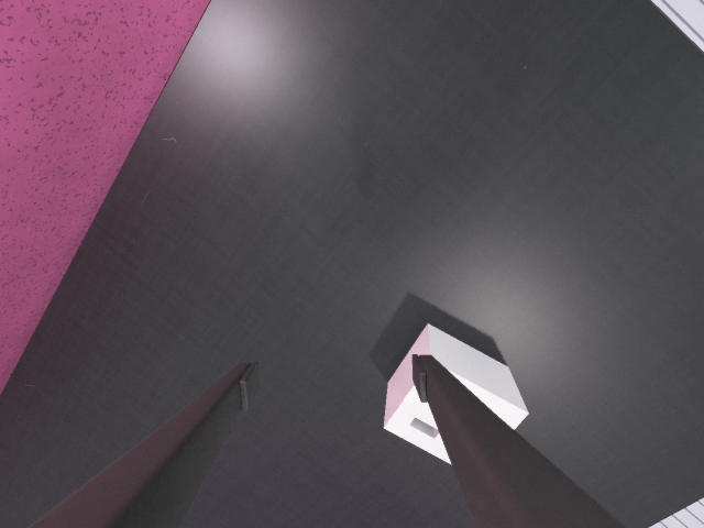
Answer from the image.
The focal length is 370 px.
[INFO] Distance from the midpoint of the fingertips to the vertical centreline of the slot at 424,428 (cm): 9.6 centimeters
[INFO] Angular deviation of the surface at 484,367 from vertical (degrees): 0°
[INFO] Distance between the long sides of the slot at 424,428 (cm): 0.8 centimeters
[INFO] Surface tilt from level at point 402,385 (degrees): 90°
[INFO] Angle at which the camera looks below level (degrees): 71°
